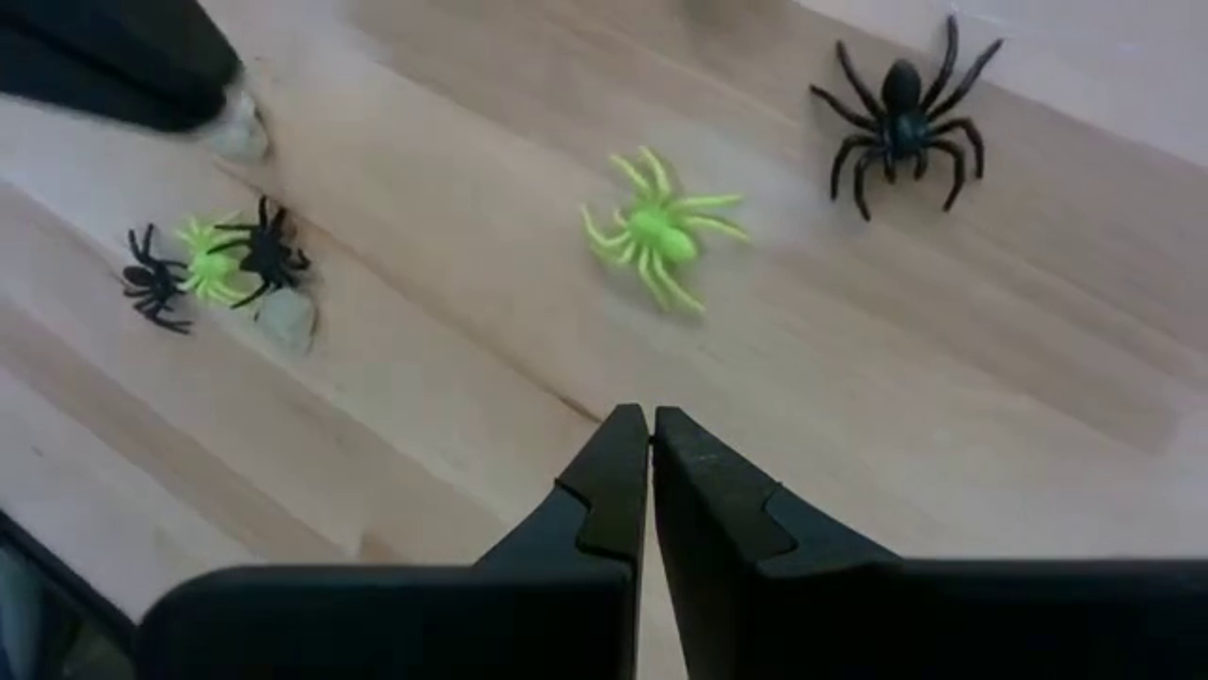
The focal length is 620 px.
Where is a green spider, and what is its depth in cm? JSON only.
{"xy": [212, 265], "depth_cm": 17.3}
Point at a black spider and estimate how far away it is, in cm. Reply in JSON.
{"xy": [903, 129], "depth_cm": 10.4}
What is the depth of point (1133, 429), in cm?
10.4
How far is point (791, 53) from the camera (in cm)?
11.1
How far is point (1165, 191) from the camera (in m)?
0.095
